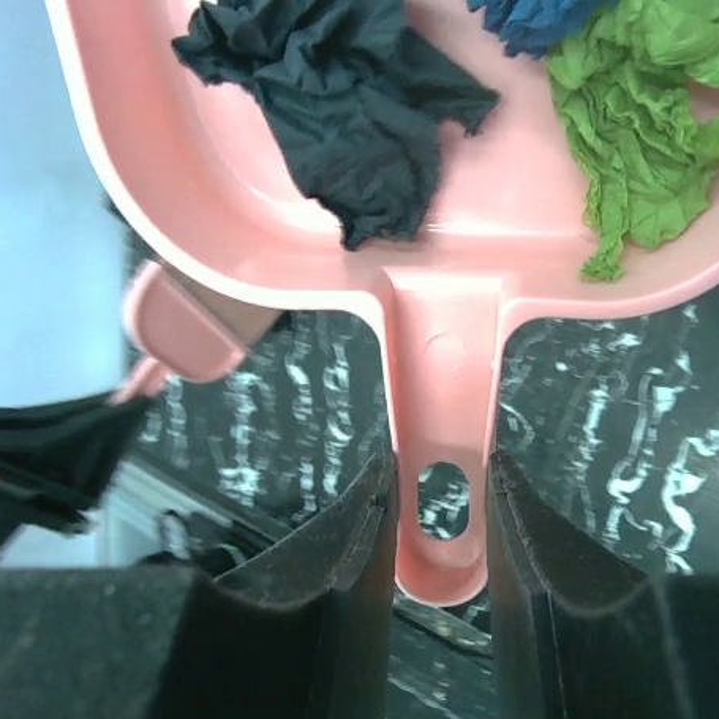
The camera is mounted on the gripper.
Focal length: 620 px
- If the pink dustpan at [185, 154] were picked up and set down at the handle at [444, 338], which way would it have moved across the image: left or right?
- right
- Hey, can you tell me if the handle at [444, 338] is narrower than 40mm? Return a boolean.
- true
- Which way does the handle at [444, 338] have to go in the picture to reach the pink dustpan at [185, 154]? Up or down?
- up
